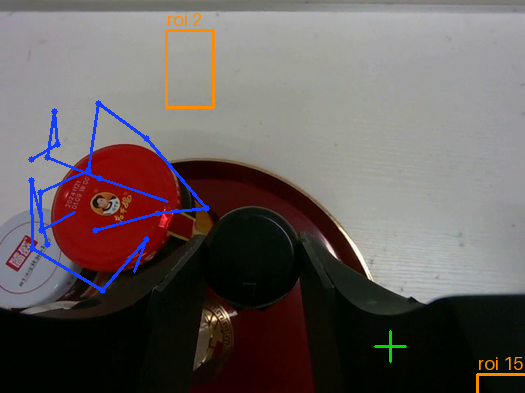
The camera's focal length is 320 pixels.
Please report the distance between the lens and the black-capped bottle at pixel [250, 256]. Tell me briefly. 12.7 centimetres, roughly.
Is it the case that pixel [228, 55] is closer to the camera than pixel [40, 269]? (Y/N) N
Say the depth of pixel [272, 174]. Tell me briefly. 27.4 centimetres from the camera.
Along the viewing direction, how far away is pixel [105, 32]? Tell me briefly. Looks like 37.8 centimetres.
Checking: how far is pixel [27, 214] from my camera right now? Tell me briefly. Somewhere near 20.6 centimetres.
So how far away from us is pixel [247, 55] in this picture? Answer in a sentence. It's 34.7 centimetres away.
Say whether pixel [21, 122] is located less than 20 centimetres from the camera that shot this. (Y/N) N
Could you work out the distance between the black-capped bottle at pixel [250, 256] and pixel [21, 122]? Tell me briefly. Roughly 36.1 centimetres.
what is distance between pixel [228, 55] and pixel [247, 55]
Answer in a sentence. It's about 2.1 centimetres.
